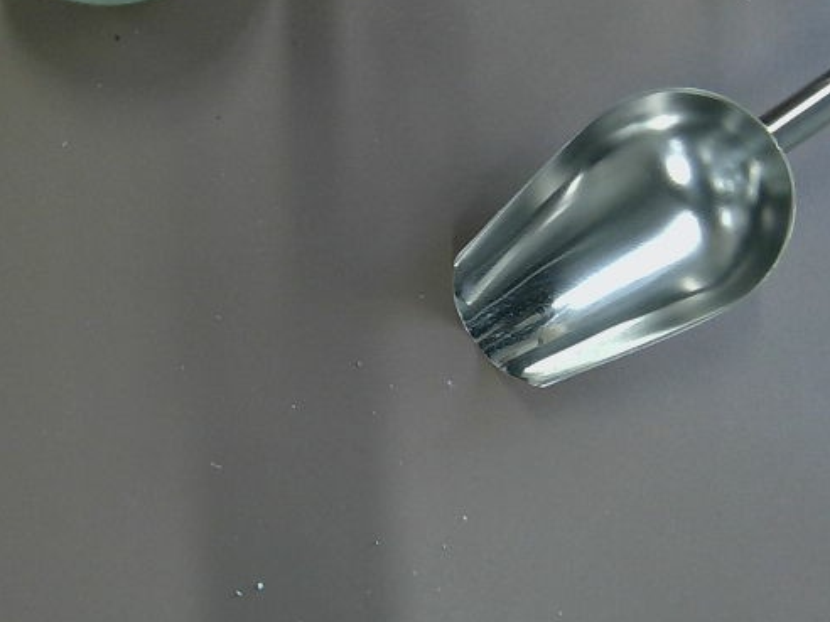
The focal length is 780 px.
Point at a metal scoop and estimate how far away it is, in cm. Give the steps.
Location: (628, 240)
Edge pixels: (667, 89), (756, 283)
Size in pixels = sqrt((756 - 667)^2 + (283 - 89)^2) = 213 px
Real size ≈ 9.0 cm
Distance from the camera = focal length * real size / size in pixels = 780 * 9.0 / 213 = 33.0 cm
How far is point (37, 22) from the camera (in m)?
0.39
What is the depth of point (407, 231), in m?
0.37
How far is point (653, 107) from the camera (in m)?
0.33
